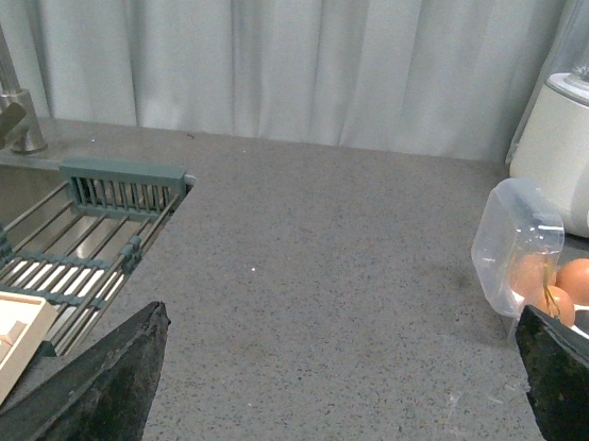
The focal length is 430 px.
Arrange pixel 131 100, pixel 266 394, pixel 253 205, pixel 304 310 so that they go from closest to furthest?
pixel 266 394 < pixel 304 310 < pixel 253 205 < pixel 131 100

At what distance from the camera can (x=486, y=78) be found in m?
0.669

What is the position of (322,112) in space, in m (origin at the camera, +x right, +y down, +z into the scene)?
(0.048, -0.184, 0.729)

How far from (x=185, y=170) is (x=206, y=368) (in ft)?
1.222

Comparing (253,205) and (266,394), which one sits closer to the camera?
(266,394)

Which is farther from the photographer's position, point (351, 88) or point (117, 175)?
point (351, 88)

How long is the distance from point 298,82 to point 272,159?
135 millimetres

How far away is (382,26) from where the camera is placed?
0.640m

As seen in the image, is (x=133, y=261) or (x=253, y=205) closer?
(x=133, y=261)

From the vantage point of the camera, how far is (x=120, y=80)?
74.8cm

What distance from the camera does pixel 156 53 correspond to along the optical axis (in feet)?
2.350

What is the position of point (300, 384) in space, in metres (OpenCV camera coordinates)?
(0.005, 0.127, 0.324)

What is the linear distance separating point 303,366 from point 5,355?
22.2cm

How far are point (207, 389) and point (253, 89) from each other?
0.539 metres

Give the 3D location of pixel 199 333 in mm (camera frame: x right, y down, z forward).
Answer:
(-83, 98, 365)

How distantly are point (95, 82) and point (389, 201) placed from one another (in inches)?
21.82

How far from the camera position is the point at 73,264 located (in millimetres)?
534

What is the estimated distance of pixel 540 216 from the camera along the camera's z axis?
0.317m

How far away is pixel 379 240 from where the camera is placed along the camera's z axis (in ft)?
1.654

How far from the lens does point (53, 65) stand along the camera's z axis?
2.452 feet

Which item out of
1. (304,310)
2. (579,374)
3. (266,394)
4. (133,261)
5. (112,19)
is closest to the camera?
(579,374)

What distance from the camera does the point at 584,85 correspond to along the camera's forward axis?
0.515m

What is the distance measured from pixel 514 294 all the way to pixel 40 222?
2.067 feet
